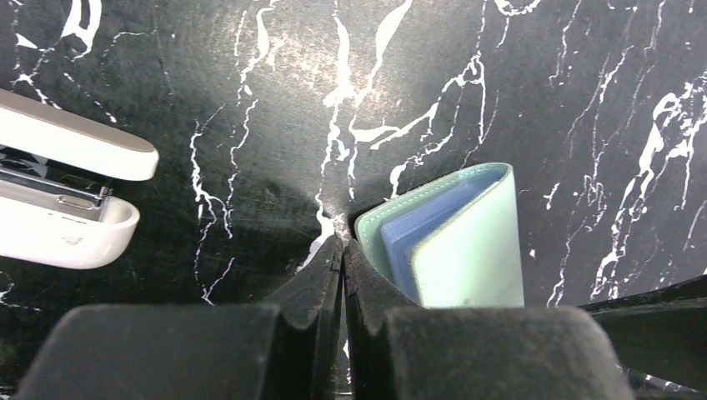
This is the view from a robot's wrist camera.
> is the spot at pixel (548, 260) further away than 10 cm from cam
True or false?
True.
> What distance separates the spot at pixel (679, 120) from the camera?
22.7 cm.
> Is the spot at pixel (53, 119) at less than 20 cm from the camera? True or false?
True.
> How distant is the spot at pixel (679, 120) from the spot at pixel (53, 119)?
32.0 cm.
